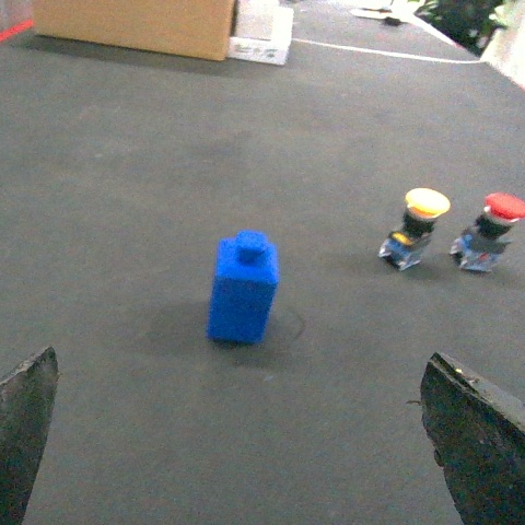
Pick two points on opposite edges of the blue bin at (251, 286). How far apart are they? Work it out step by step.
Physical span ≈ 4.5 cm
Edge pixels: (214, 282), (274, 290)
Span in the image = √((274 - 214)² + (290 - 282)²) = 61 px
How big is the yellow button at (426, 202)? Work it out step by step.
Physical span ≈ 4.0 cm
Edge pixels: (406, 202), (450, 202)
Span in the image = 450 - 406 = 44 px
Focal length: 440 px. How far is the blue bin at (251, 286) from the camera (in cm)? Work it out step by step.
Depth = focal length × physical span / span in the image = 440 × 4.5 / 61 = 32.5 cm
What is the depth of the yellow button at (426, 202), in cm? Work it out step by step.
Depth = focal length × physical span / span in the image = 440 × 4.0 / 44 = 40.0 cm
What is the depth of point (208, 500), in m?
0.272
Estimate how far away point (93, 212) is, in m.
0.498
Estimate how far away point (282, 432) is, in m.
0.311
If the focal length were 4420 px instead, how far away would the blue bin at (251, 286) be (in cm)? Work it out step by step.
Depth = focal length × physical span / span in the image = 4420 × 4.5 / 61 = 326.1 cm
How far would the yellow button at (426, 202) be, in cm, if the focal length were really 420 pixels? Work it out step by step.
Depth = focal length × physical span / span in the image = 420 × 4.0 / 44 = 38.2 cm
